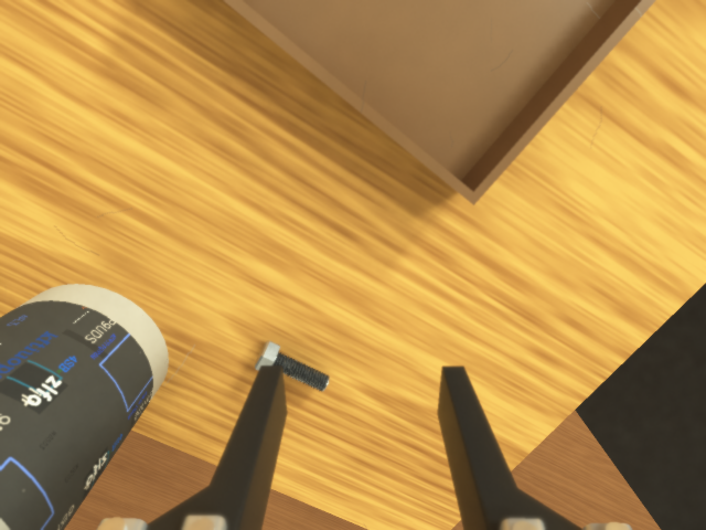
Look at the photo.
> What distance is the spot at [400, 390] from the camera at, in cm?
approx. 18.6 cm
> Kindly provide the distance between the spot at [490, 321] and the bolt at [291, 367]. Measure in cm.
approx. 8.6 cm
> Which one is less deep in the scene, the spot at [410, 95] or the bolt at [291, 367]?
the spot at [410, 95]
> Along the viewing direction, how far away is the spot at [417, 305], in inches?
approx. 6.7 in
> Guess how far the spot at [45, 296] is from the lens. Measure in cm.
approx. 15.6 cm
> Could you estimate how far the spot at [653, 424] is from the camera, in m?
approx. 0.498 m
